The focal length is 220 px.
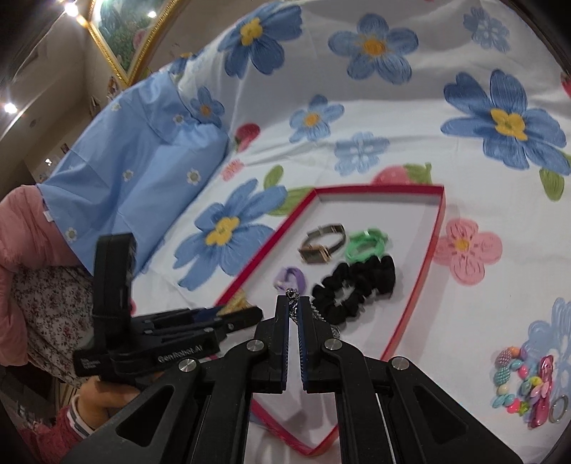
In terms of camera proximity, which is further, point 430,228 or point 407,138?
point 407,138

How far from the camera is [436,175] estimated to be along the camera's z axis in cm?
23.6

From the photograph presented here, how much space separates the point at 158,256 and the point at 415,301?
577 millimetres

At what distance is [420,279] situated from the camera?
0.519 ft

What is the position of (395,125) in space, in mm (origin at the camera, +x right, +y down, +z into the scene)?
(196, -223, 331)

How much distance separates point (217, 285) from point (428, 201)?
1.050 feet

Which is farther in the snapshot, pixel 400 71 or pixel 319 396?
pixel 400 71

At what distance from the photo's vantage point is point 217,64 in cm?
44.8

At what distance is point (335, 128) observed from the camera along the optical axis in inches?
16.09

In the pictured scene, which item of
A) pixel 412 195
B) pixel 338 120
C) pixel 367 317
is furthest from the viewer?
pixel 338 120

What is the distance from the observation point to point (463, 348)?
0.118 metres

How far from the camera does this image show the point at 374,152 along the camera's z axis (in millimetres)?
343

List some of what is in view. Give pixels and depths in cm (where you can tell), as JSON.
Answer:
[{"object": "blue pillow", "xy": [143, 171], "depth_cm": 62.3}, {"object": "key ring", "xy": [553, 418]}, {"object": "colourful bead bracelet", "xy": [514, 378]}]

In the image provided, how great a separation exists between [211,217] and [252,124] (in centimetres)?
31.0

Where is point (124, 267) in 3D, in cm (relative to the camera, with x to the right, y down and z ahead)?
(-11.6, 1.6, 12.2)

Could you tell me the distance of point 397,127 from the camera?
0.327 meters

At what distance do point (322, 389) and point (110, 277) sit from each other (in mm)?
148

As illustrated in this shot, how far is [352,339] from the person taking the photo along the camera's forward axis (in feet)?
0.583
